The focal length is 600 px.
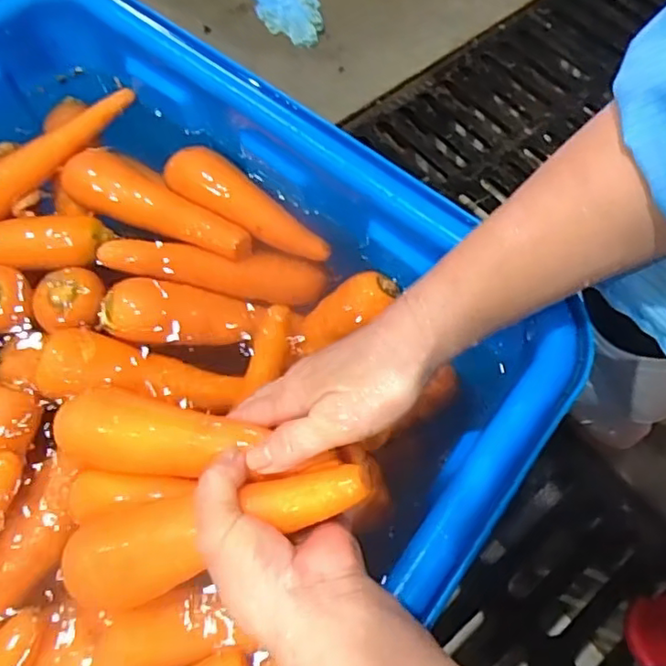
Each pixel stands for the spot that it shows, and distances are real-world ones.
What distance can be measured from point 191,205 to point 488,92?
72.7 cm

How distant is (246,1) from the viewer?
3.552 ft

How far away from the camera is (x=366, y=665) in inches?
9.37

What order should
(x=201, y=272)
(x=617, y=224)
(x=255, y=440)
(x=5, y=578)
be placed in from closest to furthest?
(x=617, y=224), (x=255, y=440), (x=5, y=578), (x=201, y=272)

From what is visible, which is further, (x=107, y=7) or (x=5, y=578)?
(x=107, y=7)

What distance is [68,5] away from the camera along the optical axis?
488 millimetres

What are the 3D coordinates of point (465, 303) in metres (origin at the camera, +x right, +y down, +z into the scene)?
(0.063, -0.014, 0.287)

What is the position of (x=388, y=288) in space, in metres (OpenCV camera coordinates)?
(0.040, -0.032, 0.434)

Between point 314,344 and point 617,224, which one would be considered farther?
point 314,344

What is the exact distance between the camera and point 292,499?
296 mm

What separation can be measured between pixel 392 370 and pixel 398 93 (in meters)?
0.83

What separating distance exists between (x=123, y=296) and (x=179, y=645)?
0.24m

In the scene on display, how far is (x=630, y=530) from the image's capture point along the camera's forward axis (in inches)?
28.06

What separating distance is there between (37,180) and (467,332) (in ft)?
1.29

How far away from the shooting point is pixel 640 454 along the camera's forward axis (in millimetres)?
701

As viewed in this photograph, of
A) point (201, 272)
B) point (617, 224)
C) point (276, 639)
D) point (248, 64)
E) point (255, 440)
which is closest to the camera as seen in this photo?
point (276, 639)

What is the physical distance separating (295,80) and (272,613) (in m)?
0.93

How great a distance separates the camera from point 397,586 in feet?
0.96

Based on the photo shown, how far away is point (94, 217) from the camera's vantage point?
0.48 meters

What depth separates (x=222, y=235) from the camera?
46.8 cm

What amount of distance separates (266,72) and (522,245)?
870 mm

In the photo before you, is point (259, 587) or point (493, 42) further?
point (493, 42)

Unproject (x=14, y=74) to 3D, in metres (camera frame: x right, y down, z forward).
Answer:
(-0.274, -0.222, 0.517)
